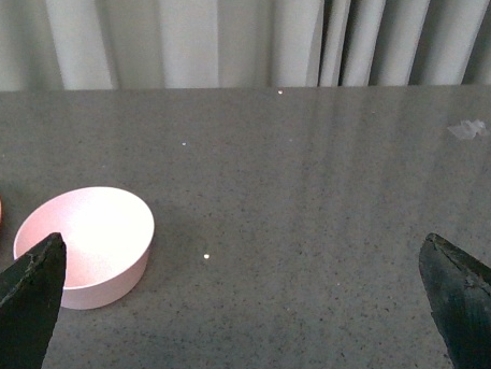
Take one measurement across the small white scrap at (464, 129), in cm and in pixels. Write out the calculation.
Actual size ≈ 5.6 cm
Edges: (448, 129), (487, 129)
Size in the image = 487 − 448 = 39 px
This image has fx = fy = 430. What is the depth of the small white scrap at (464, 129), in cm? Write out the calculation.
Distance = focal length × actual size / size in the image = 430 × 5.6 / 39 = 61.7 cm
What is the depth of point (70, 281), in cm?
37.9
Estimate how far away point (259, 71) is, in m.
0.726
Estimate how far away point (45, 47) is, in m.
0.733
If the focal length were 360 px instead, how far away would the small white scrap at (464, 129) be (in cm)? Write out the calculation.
Distance = focal length × actual size / size in the image = 360 × 5.6 / 39 = 51.7 cm
